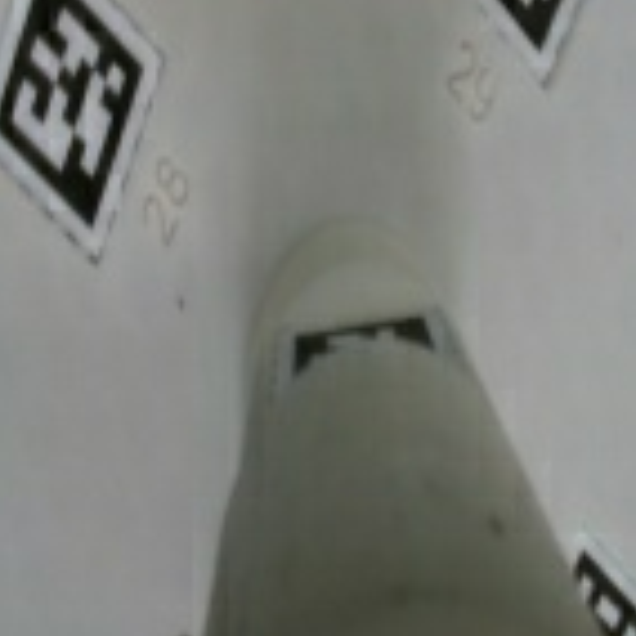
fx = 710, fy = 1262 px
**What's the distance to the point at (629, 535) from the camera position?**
About 6.0 inches

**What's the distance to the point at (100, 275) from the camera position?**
About 5.4 inches

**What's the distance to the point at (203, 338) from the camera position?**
About 5.6 inches

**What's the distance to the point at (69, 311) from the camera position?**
About 5.5 inches

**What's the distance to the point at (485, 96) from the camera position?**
About 5.5 inches

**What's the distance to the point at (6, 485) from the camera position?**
About 5.6 inches

